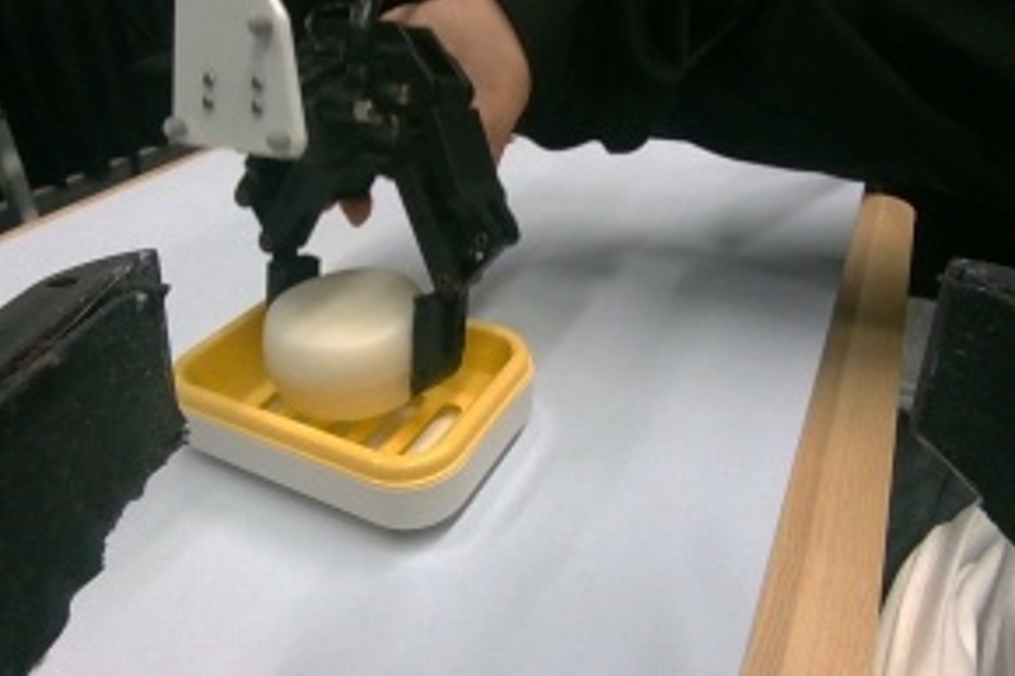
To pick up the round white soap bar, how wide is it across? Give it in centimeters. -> about 5.5 cm
